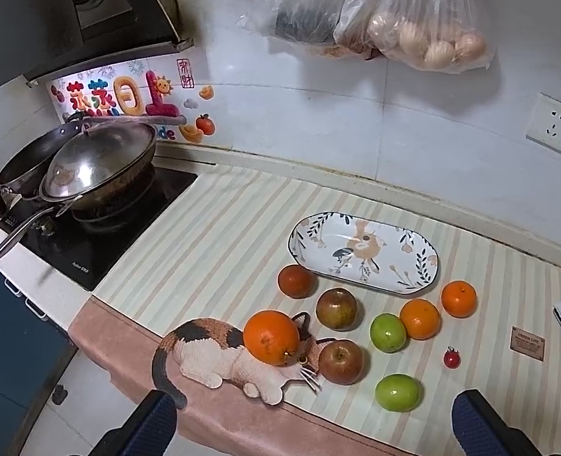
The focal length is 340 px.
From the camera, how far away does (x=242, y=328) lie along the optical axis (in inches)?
21.09

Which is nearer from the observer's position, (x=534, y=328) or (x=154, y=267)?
(x=534, y=328)

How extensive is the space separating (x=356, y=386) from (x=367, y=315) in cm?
12.6

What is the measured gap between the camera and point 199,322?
1.812ft

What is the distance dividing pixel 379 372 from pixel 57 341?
4.891ft

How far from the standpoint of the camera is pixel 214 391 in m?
0.457

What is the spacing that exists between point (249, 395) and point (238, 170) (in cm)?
57.9

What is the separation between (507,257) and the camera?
1.937 ft

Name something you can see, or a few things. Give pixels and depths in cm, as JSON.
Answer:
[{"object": "lidded wok", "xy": [101, 165], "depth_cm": 66.3}, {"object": "empty floral oval plate", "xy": [363, 251], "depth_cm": 62.2}]

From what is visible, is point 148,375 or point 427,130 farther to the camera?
point 427,130

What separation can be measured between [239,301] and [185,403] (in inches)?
7.87

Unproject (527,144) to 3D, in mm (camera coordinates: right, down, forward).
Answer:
(431, -174, 476)

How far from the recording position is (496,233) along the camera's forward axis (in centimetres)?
61.5

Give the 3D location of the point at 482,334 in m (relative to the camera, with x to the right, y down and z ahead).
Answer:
(0.342, 0.169, 0.475)

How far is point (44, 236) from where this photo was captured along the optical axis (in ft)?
2.593

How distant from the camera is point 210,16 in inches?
24.19

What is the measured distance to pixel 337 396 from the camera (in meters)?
0.435
